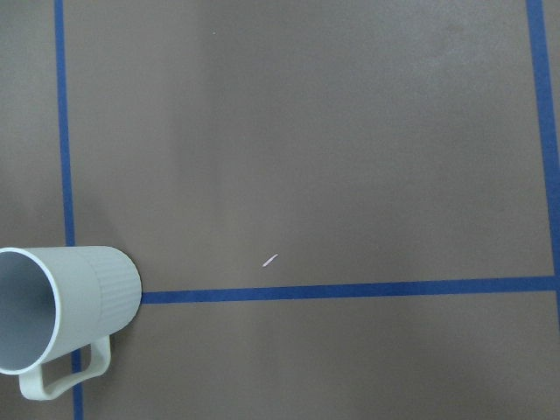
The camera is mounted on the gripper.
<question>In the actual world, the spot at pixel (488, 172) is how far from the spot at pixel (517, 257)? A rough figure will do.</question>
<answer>~6 centimetres.</answer>
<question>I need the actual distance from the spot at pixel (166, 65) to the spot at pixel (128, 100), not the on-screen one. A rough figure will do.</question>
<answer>~5 centimetres.</answer>
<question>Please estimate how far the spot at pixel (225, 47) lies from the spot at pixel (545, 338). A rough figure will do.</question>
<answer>~32 centimetres.</answer>
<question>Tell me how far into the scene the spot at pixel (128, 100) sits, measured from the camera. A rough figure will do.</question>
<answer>~36 centimetres.</answer>
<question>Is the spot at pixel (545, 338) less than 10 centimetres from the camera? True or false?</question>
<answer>False.</answer>
